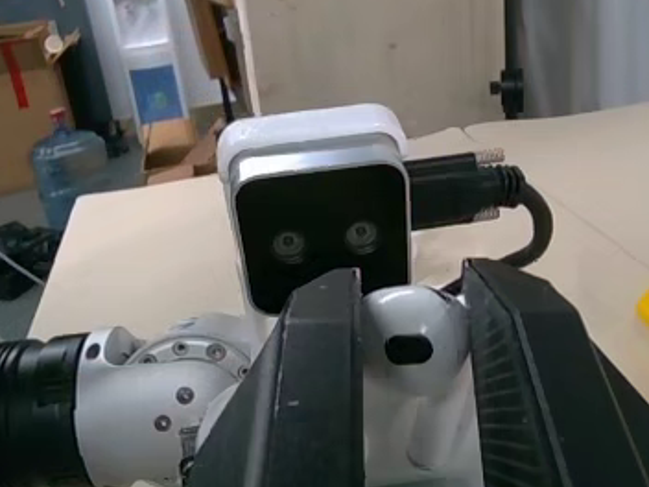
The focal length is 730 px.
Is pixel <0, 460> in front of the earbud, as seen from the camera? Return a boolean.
false

